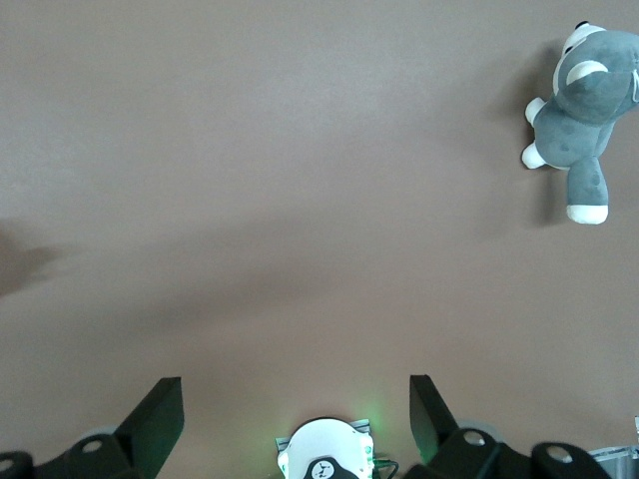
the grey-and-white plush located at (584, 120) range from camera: 52.2 cm
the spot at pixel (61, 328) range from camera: 66.2 cm
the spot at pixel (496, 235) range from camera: 66.4 cm
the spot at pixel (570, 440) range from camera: 77.8 cm
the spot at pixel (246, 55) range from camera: 57.5 cm
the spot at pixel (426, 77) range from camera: 59.6 cm
